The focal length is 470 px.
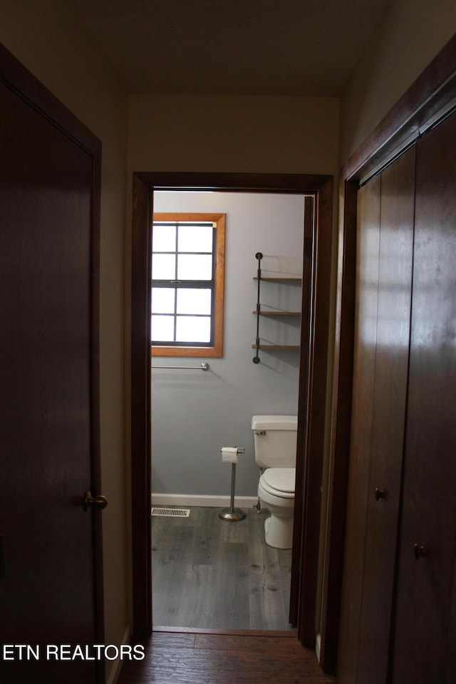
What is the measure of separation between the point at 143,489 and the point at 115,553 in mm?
281

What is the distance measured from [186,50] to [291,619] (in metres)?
2.51

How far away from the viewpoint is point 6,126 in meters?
0.97

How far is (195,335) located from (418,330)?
99.5 inches

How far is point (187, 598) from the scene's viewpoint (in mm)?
2520

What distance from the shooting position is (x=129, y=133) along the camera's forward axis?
198 cm

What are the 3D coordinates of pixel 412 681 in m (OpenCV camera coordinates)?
(0.45, 0.82, 1.13)

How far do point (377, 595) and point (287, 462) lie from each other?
6.46 ft

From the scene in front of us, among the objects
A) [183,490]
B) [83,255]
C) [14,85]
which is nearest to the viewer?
[14,85]

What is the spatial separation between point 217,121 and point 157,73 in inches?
11.9

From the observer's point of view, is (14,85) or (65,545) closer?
(14,85)

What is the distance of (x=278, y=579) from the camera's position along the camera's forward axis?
9.00 ft

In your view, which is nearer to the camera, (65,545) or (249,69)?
(65,545)

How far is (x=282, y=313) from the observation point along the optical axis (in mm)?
3424

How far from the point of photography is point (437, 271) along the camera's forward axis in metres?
1.05

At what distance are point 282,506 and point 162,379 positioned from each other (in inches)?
50.0

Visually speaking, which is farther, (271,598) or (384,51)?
(271,598)

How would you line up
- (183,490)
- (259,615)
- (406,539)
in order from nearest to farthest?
(406,539) → (259,615) → (183,490)

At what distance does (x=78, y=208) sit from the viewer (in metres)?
1.38

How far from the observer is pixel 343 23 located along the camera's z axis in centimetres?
146

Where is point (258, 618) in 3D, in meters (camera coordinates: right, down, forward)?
(0.15, 1.40, 2.37)

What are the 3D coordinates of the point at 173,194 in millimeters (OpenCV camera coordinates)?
(-402, -1086, 3459)

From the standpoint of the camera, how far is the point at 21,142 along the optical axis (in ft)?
3.36
